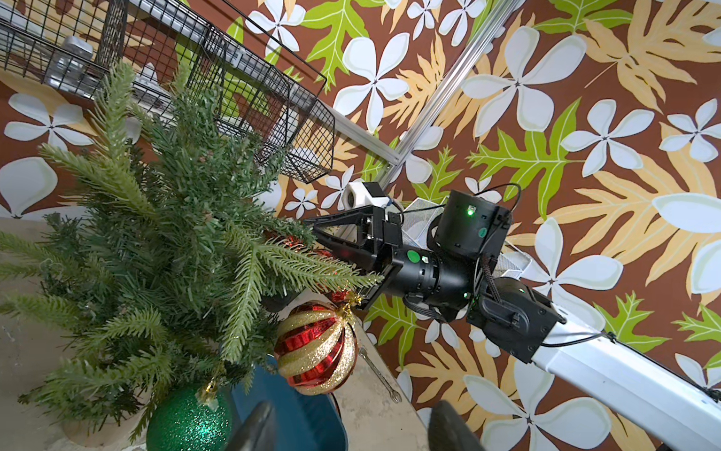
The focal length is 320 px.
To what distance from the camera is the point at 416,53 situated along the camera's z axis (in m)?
0.769

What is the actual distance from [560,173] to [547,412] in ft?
1.541

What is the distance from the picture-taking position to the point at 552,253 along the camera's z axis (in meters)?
0.680

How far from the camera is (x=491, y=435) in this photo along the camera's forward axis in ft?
2.283

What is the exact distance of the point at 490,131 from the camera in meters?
0.807

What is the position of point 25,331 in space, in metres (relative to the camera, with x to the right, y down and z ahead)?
(-0.426, 0.127, 0.383)

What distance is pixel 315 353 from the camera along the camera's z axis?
235 mm

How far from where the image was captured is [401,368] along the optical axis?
86.2 cm

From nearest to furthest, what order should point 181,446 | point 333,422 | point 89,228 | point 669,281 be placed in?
1. point 181,446
2. point 89,228
3. point 333,422
4. point 669,281

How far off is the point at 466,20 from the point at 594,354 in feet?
2.528

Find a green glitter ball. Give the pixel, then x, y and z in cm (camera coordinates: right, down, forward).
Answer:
(187, 431), at (-11.9, 13.3, 20.7)

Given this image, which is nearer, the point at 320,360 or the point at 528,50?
the point at 320,360

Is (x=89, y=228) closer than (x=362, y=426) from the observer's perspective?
Yes

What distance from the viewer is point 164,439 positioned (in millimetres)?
205

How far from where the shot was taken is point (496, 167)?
0.784m

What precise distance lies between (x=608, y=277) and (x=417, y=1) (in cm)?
64.8

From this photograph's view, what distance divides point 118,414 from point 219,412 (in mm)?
83

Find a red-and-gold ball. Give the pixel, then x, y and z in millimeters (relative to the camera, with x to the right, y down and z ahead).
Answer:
(316,349), at (-34, 89, 236)

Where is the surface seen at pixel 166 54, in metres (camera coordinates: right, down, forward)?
(-0.297, -0.244, 0.488)
